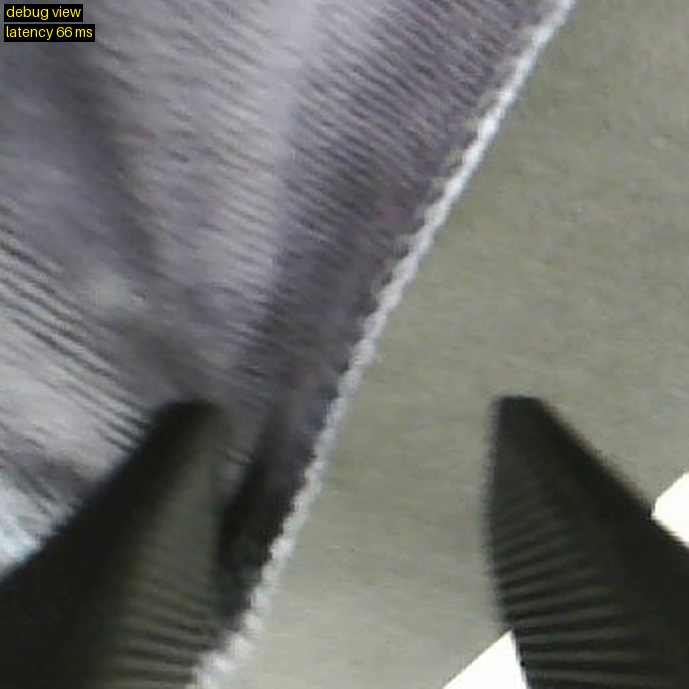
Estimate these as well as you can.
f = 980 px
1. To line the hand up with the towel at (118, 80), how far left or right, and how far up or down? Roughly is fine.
Left: 1 in and up: 2 in
